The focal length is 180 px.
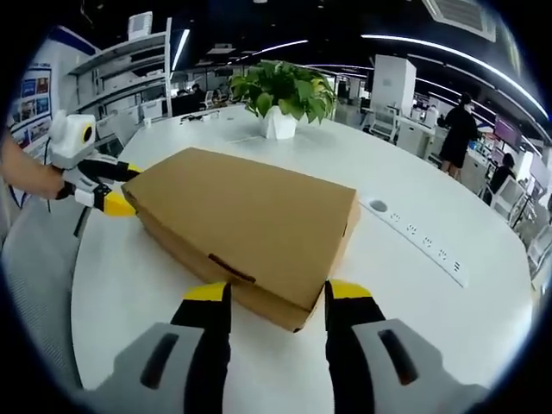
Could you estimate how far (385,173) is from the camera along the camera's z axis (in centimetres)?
45.4

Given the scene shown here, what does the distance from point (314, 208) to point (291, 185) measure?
0.140ft

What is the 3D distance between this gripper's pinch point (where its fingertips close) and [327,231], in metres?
0.046

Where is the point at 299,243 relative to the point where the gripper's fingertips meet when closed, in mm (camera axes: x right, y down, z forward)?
(6, -26, 3)

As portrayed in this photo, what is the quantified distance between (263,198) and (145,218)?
0.525ft

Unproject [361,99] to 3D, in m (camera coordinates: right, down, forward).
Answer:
(2.532, -3.091, 4.317)

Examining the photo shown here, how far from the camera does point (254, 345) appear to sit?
14.0 cm

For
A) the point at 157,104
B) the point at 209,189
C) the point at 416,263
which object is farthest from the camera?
the point at 157,104

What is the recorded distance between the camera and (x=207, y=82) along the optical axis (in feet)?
16.558

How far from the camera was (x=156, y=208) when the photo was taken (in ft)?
0.536

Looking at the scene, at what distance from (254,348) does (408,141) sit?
308.8 centimetres

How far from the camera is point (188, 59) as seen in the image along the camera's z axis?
4.242 metres

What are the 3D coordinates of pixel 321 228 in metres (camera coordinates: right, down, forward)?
(0.036, 0.020, 0.142)

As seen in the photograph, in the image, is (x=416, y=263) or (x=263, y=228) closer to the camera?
(x=263, y=228)

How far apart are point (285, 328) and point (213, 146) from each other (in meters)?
0.583

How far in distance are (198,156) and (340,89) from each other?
641.4 cm

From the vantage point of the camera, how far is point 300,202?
0.170 meters

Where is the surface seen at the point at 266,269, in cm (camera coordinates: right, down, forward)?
(-0.7, 4.3, 11.3)

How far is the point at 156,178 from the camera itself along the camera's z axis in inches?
8.34

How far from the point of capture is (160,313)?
0.498ft

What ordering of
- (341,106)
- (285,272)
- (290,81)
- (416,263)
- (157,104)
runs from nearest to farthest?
(285,272) → (416,263) → (290,81) → (157,104) → (341,106)

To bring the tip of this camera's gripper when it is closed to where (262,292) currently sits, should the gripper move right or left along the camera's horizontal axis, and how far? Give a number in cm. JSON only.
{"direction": "left", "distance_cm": 2.0}

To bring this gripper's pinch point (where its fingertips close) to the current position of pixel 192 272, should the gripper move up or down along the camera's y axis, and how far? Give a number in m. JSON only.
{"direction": "down", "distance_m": 0.029}

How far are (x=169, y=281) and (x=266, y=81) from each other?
22.48 inches

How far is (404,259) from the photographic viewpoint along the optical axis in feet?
0.727

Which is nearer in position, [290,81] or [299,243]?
[299,243]
